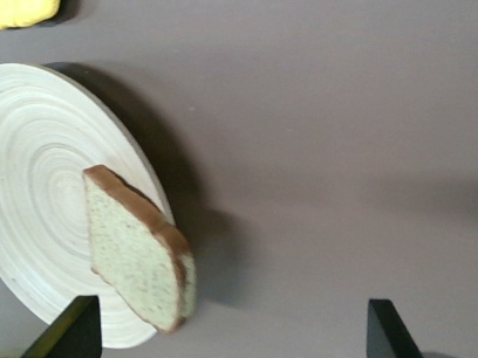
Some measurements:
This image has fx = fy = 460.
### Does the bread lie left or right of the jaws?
Left

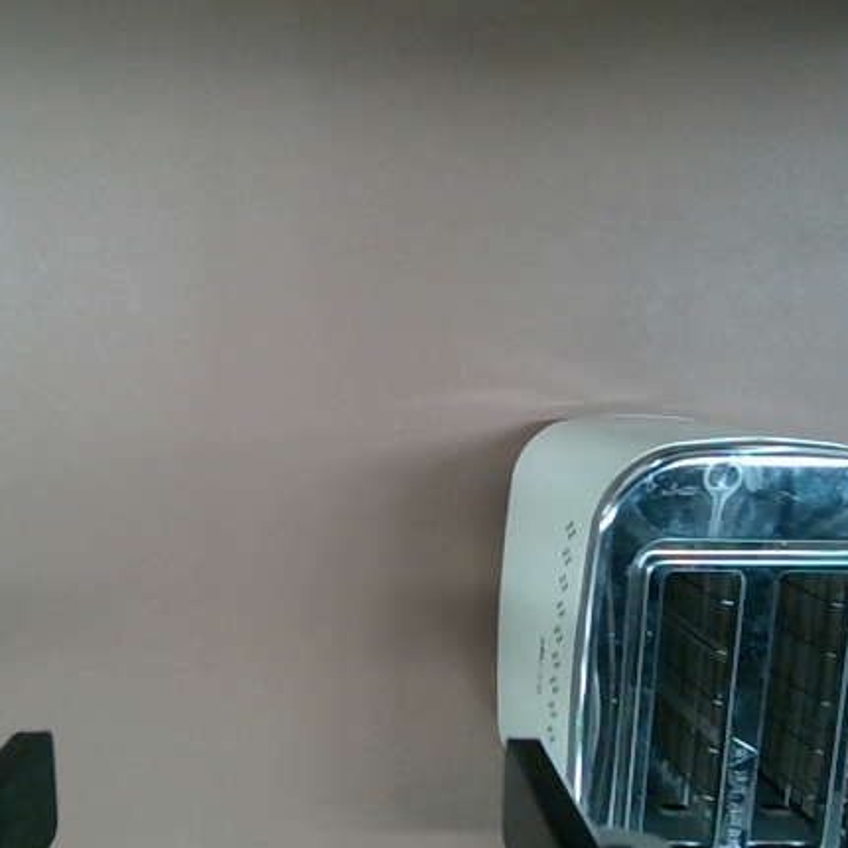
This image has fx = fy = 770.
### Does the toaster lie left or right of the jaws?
Right

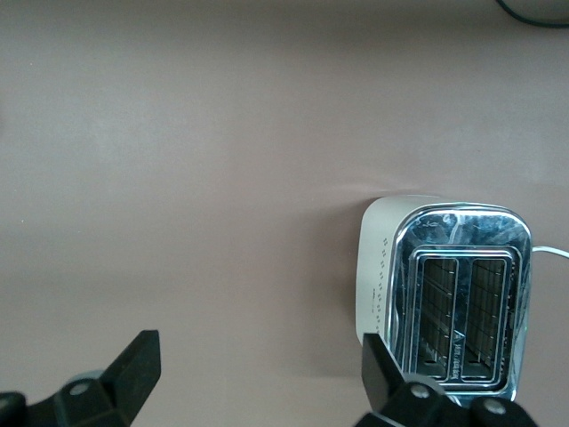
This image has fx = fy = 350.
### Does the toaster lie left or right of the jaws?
Right

